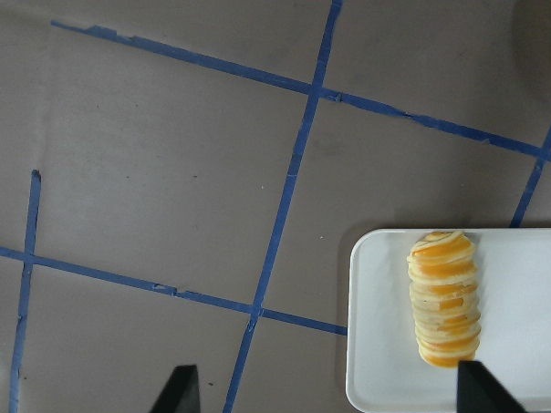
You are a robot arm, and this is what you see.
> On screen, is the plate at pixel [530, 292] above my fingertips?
yes
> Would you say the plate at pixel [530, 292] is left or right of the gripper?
right
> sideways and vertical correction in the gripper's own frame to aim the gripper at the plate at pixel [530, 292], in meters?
right: 0.24; down: 0.05
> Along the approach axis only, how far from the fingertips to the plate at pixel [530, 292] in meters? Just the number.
0.29
